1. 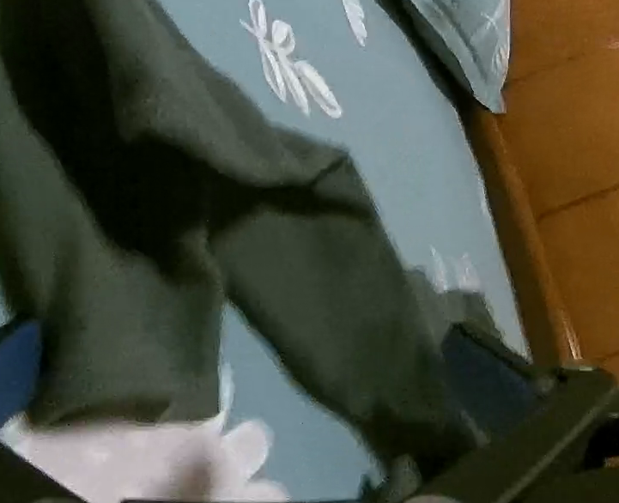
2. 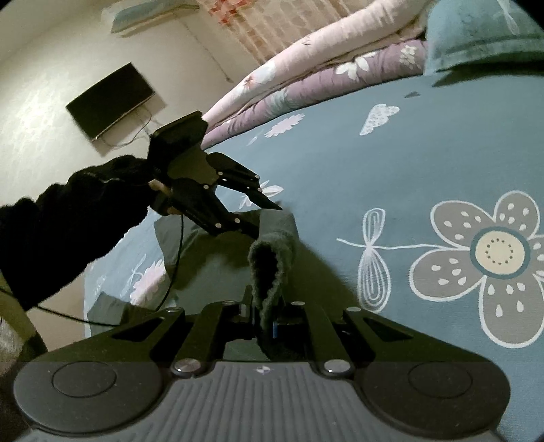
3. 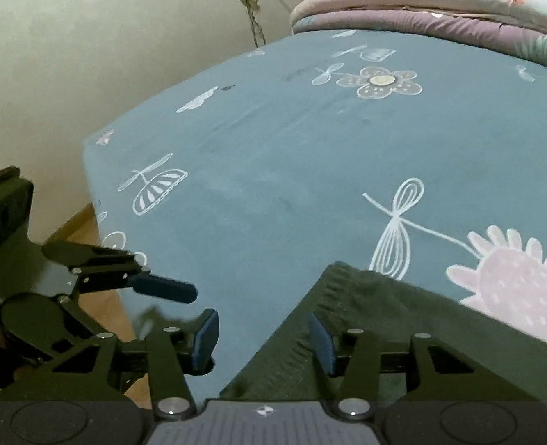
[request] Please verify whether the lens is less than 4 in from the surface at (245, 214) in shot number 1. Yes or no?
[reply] No.
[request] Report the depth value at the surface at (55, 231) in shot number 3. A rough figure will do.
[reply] Approximately 52 in.
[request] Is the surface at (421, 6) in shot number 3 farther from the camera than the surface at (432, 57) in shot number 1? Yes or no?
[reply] No.
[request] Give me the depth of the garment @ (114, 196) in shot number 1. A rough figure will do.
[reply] Approximately 7 in.
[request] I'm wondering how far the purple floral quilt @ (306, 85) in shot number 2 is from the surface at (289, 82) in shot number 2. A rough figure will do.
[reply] Approximately 3 in.
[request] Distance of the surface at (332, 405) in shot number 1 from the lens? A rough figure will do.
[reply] Approximately 11 in.
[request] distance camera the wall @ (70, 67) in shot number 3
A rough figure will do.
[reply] Approximately 42 in.
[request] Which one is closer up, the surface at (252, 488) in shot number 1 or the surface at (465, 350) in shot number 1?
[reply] The surface at (465, 350) in shot number 1.
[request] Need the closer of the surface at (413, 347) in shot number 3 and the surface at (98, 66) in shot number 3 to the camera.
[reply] The surface at (413, 347) in shot number 3.
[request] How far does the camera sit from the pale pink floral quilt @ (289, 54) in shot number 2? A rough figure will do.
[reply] Approximately 27 in.
